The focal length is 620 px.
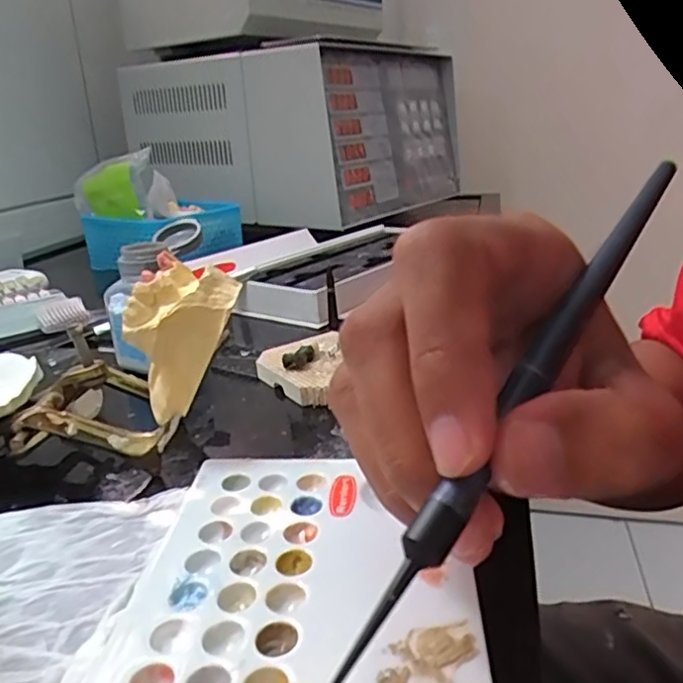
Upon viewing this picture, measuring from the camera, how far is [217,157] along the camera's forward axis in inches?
30.47

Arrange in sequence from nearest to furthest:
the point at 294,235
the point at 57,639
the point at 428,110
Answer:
the point at 57,639 → the point at 294,235 → the point at 428,110

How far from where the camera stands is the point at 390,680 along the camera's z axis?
0.460ft

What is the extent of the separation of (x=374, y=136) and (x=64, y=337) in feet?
1.55

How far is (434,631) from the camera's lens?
0.15m

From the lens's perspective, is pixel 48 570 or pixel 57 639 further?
pixel 48 570

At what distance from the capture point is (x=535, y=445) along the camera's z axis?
0.12 m

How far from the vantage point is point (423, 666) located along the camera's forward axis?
0.14 meters

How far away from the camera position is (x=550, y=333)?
14.0cm

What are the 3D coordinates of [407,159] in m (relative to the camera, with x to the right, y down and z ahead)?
(0.086, -0.238, 0.815)

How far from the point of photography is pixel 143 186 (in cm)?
64.4

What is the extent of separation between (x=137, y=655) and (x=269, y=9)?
73.6cm

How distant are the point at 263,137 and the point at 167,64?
6.20 inches

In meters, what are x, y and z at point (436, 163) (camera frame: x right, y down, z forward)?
(0.133, -0.250, 0.876)

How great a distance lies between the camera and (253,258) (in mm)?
589

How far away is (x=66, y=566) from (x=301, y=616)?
87 millimetres

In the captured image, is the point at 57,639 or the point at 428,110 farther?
the point at 428,110

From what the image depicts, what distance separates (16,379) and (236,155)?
1.760 feet

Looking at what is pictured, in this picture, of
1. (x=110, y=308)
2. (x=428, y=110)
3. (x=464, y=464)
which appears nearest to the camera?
(x=464, y=464)

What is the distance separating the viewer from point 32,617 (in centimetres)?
17.9

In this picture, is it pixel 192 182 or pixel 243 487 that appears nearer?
pixel 243 487

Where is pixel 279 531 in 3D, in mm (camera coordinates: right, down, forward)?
(-19, 59, 194)

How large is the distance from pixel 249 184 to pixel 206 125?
0.09 m
